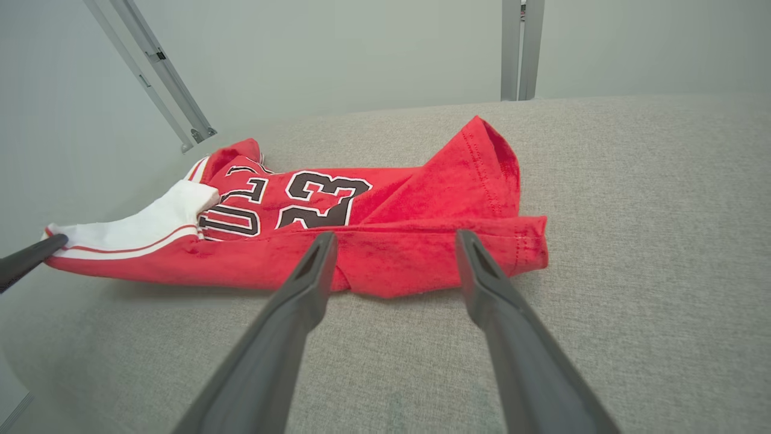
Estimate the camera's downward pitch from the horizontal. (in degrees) 43°
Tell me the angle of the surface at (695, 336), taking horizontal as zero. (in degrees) 0°
